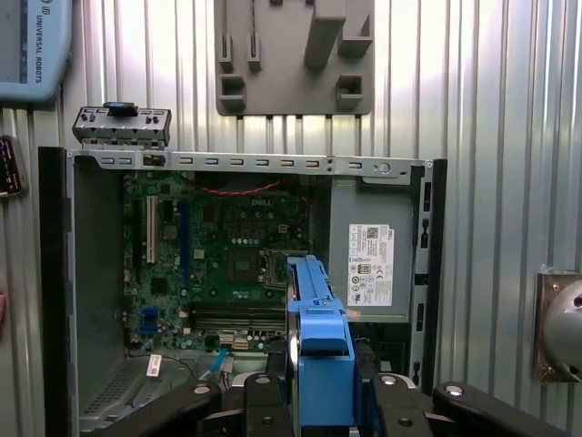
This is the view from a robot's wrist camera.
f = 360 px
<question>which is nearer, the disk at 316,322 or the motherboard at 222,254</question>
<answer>disk</answer>
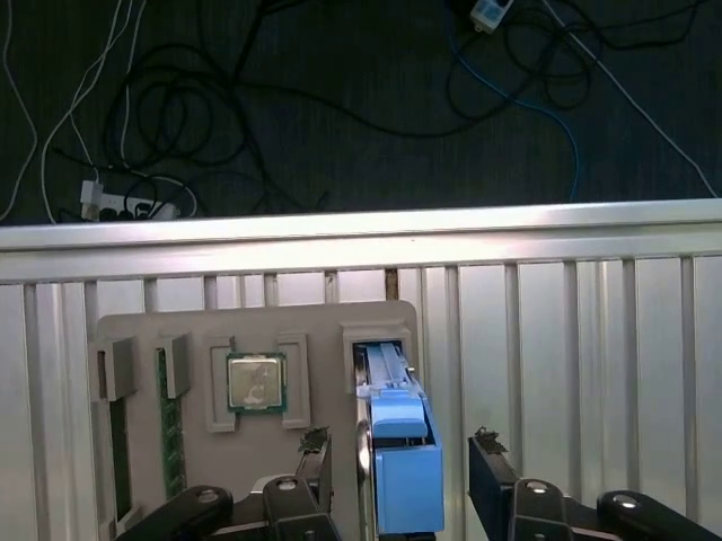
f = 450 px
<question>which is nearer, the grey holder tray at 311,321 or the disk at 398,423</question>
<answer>disk</answer>
